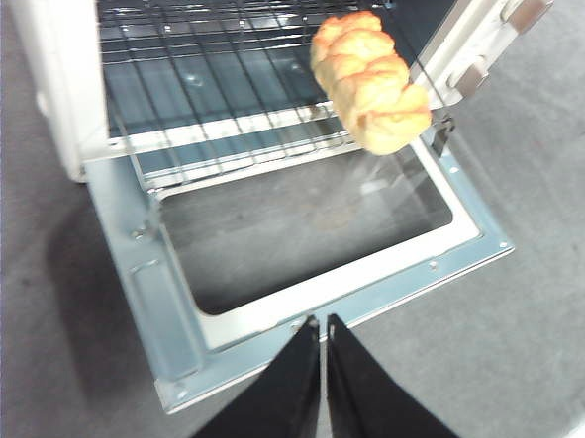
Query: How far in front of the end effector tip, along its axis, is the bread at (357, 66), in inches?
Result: 8.3
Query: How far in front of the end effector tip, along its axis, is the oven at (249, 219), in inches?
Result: 8.7
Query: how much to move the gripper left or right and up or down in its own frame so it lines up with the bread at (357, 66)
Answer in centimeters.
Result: 2.3 right and 6.3 up
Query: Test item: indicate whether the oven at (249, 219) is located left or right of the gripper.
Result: left
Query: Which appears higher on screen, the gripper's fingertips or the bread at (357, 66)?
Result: the bread at (357, 66)
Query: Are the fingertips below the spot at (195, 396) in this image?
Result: no
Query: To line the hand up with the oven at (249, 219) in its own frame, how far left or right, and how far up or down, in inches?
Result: 2.3 left and 2.1 down
